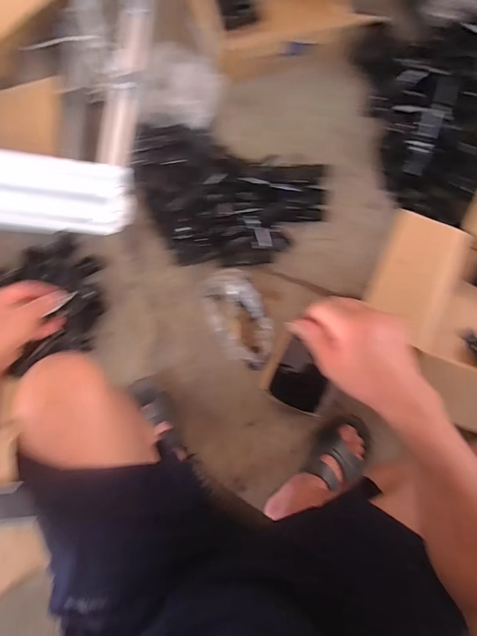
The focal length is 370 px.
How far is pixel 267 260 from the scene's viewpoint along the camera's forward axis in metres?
0.830

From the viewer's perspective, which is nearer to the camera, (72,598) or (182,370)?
(72,598)

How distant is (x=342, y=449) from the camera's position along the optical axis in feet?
2.532

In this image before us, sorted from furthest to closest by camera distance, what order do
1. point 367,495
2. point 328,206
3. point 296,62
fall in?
1. point 296,62
2. point 328,206
3. point 367,495

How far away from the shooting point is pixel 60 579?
0.441 m

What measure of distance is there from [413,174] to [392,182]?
0.160 ft

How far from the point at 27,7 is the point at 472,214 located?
3.550ft

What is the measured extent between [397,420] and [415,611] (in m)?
0.314

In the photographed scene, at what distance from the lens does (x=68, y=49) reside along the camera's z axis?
0.881 meters

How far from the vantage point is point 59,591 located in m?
0.443

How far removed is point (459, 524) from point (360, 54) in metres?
0.980

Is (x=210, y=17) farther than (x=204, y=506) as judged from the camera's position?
Yes

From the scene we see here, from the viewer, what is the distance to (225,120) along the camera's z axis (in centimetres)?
89.8

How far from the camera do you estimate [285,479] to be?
31.21 inches

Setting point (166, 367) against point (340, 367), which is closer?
point (340, 367)

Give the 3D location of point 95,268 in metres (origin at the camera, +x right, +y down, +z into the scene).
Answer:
(-0.316, -0.111, 0.812)

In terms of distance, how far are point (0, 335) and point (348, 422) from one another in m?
0.655

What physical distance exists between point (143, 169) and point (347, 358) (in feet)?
2.154

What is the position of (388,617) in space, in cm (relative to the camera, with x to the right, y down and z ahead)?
(19.9, 39.8, 48.5)

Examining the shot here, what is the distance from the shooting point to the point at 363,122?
0.909m

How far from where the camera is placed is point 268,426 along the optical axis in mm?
810

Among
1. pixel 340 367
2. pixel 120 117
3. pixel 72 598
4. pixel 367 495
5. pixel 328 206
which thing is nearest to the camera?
pixel 340 367

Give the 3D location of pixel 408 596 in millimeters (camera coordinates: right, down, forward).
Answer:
(225, 369, 485)
